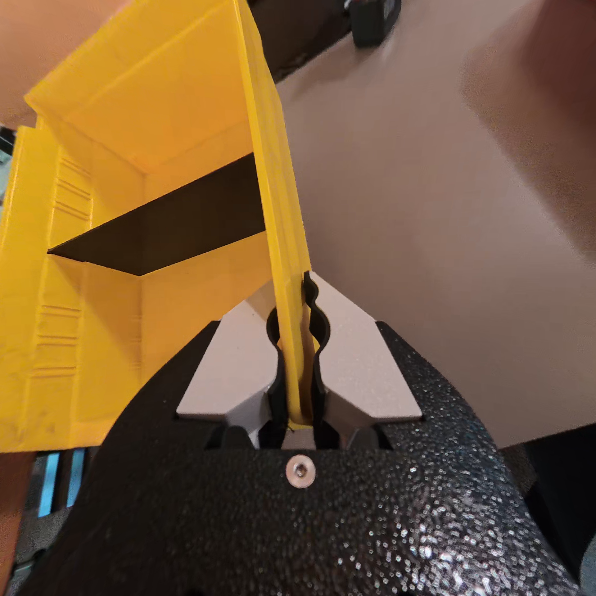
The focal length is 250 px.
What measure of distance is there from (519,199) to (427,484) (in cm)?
26.9

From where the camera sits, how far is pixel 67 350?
0.19 metres

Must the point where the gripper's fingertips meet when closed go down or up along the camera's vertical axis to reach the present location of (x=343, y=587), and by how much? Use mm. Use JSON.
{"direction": "down", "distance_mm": 58}

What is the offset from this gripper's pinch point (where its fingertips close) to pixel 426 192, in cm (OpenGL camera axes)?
(13.1, 9.3, -10.4)

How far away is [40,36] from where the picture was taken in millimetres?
315

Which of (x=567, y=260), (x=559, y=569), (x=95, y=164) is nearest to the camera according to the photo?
(x=559, y=569)

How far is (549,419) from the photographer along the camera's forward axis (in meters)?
0.16

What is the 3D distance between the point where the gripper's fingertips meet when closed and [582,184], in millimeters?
250

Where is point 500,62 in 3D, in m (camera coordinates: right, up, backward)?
(0.225, 0.262, -0.278)

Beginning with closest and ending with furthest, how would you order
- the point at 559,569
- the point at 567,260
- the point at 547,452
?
the point at 559,569 → the point at 567,260 → the point at 547,452

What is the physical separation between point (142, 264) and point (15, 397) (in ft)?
0.40

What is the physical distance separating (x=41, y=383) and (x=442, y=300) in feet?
1.00

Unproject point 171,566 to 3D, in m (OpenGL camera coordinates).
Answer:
(-0.020, -0.042, -0.039)

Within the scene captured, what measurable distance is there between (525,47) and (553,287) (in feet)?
0.93

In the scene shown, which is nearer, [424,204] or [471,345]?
[471,345]

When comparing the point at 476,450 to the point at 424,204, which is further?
the point at 424,204

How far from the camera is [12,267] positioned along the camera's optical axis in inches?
6.76

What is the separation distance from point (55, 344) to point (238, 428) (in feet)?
0.66

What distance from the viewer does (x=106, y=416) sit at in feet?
0.64

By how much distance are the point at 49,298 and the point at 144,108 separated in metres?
0.18

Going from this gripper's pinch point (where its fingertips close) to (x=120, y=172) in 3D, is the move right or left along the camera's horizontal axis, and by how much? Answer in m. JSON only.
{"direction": "left", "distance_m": 0.182}

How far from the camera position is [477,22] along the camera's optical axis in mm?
312

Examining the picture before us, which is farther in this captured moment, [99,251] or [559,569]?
[99,251]

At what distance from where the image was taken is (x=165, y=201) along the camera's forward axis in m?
0.17

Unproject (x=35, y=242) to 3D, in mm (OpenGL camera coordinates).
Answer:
(-196, 41, -187)

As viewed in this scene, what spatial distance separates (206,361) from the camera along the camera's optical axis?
0.256ft

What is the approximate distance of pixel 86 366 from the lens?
0.19 m
